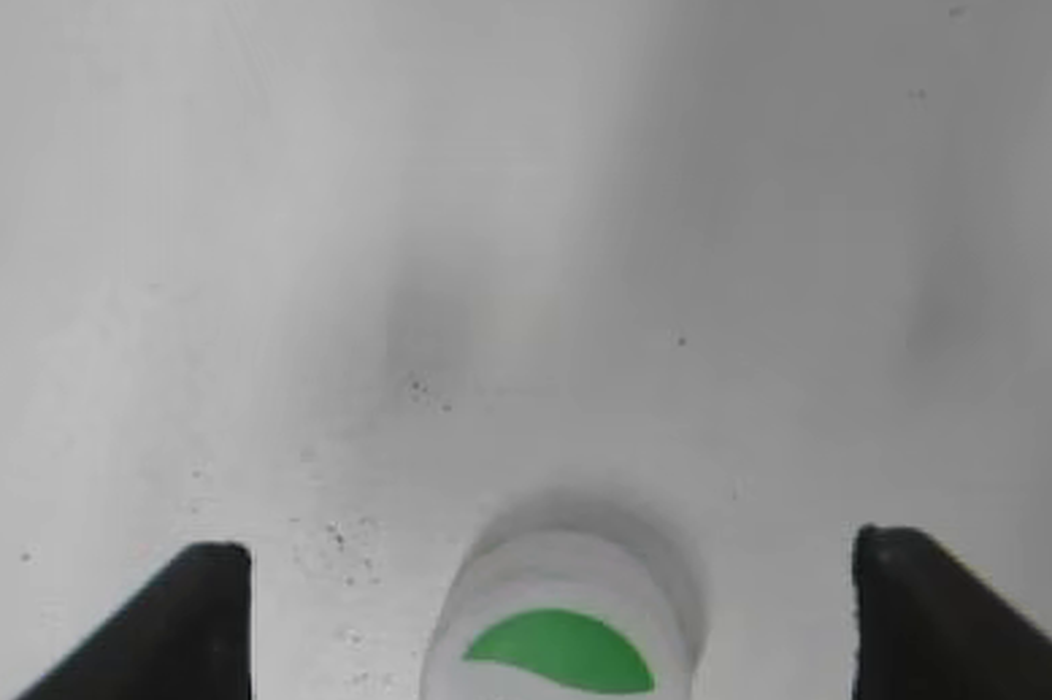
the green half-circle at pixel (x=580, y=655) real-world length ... 0.02 m
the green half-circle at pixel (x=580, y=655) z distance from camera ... 0.15 m
